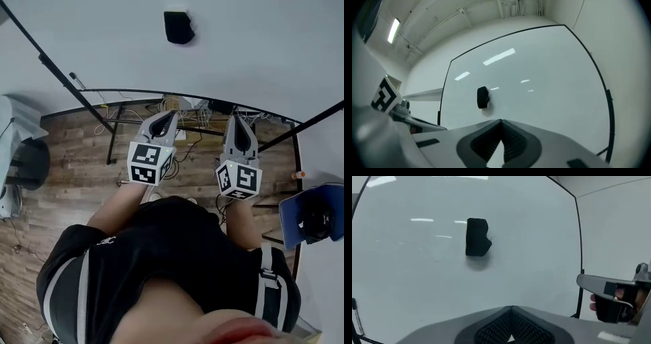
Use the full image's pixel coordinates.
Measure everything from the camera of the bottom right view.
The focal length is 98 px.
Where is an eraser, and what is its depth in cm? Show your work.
Pixel: (477, 237)
Opposite edges: (465, 237), (486, 237)
Span in the image = 486 − 465 = 21 px
Actual span ≈ 5.8 cm
Depth = focal length × actual span ÷ span in the image = 98 × 5.8 ÷ 21 = 27.1 cm
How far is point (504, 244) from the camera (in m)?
0.339
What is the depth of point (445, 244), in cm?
25.0
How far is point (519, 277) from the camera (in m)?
0.364
